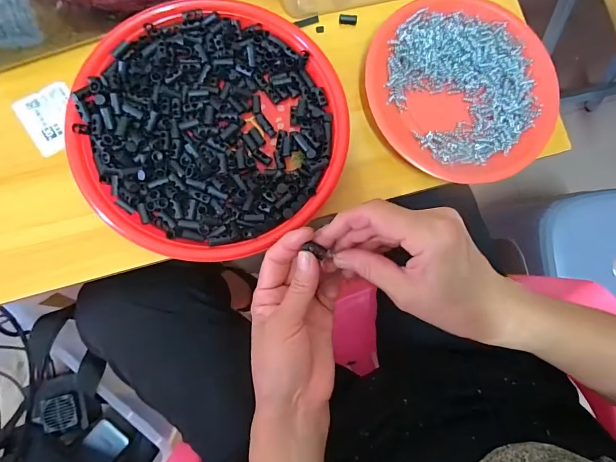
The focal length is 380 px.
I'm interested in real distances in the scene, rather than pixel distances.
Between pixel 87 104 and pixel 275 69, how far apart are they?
168 mm

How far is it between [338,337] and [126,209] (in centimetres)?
34.6

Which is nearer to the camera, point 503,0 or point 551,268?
point 503,0

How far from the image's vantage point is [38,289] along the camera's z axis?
38.5 centimetres

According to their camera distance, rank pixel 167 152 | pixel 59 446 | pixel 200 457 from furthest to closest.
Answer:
pixel 59 446 → pixel 200 457 → pixel 167 152

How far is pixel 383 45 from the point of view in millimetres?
365

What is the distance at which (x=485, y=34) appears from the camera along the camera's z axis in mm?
367

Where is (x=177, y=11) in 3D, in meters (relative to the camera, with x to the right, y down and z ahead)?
(-0.120, -0.205, 0.353)

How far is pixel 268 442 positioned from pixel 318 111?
28.2 centimetres

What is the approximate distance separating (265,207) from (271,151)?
0.060 meters

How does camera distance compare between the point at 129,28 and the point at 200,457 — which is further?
the point at 200,457

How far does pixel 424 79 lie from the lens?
0.377m

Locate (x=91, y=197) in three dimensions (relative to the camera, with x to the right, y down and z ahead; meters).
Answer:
(-0.180, -0.029, 0.331)

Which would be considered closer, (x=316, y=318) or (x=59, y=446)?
(x=316, y=318)

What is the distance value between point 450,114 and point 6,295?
46.0 cm

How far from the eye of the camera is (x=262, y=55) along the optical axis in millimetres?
359

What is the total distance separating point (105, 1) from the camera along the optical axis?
336mm

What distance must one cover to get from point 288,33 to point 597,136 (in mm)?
970

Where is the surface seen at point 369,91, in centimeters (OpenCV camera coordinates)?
(6.0, -13.6, 35.8)

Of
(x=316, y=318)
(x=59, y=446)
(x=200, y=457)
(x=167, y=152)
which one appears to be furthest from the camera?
(x=59, y=446)

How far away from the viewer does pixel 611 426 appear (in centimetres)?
38.4

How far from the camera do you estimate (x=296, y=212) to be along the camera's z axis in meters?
0.339

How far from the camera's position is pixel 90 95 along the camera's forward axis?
13.26 inches
